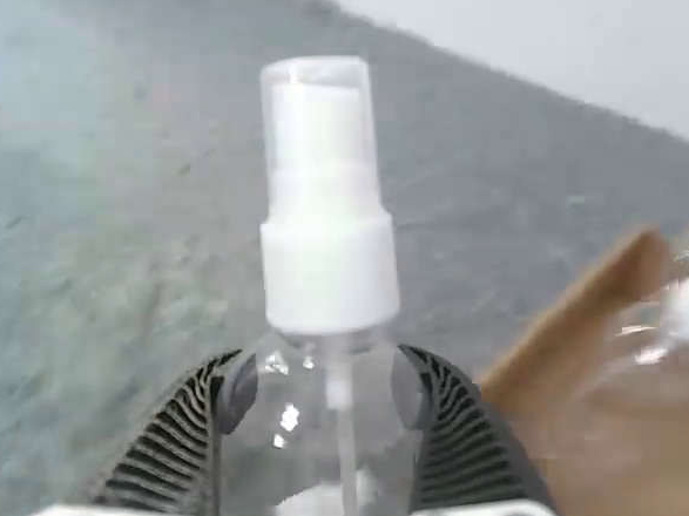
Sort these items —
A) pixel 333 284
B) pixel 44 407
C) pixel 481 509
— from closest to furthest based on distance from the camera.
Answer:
pixel 481 509 → pixel 333 284 → pixel 44 407

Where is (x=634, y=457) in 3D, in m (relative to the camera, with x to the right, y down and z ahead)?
(0.157, 0.108, 0.286)

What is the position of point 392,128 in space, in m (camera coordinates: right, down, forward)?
(0.042, -0.114, 0.465)

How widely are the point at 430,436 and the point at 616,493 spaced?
234 mm

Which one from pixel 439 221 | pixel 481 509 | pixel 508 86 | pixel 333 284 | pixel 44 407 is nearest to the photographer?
pixel 481 509

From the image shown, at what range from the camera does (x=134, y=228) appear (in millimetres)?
370

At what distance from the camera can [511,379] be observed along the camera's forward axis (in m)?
0.296

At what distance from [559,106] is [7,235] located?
474 mm

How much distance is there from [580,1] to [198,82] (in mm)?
350

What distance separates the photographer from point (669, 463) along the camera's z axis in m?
0.285

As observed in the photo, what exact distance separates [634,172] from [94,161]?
1.444ft

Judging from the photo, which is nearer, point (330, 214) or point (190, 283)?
point (330, 214)

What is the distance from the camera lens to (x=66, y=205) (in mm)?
380

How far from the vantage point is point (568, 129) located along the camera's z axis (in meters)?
0.481

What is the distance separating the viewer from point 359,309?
0.352 ft

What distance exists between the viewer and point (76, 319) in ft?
1.046

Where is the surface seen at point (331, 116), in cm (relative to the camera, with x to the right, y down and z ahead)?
(-0.3, -2.8, 10.5)

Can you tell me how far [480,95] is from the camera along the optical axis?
1.669ft

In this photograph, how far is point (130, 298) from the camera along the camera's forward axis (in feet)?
1.088

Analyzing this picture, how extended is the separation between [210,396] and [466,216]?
0.318 metres

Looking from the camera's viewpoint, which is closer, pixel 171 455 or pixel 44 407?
pixel 171 455

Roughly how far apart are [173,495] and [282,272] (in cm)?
4.4
